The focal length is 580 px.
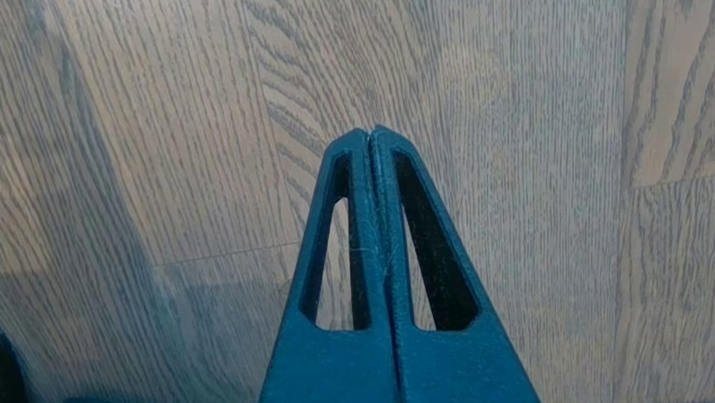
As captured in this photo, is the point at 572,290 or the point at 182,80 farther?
the point at 572,290

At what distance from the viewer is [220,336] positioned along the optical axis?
50.0cm

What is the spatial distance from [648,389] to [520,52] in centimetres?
34.4

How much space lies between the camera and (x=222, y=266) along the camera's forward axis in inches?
18.41

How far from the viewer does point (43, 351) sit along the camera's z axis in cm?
50.3

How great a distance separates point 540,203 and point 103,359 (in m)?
0.39

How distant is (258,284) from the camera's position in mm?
477

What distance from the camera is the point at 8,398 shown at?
485 millimetres

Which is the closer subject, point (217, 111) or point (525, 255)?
point (217, 111)

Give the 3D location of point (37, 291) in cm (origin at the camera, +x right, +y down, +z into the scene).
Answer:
(-26.9, 7.6, 47.4)

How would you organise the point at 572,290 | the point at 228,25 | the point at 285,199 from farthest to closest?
the point at 572,290, the point at 285,199, the point at 228,25

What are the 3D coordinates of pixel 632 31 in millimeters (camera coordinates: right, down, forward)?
(185, -114, 396)

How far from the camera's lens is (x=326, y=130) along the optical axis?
0.42 m

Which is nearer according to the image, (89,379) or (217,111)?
(217,111)

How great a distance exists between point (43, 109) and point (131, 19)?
0.10 m

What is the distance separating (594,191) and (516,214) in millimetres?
59

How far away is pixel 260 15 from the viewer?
1.243 ft

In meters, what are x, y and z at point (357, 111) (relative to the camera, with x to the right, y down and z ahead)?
(0.000, -0.064, 0.412)

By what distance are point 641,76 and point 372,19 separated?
0.19 metres

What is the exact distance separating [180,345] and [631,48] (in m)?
0.42

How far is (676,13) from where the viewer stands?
393 mm

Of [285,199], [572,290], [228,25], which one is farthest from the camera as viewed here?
[572,290]

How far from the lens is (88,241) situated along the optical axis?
1.487 ft
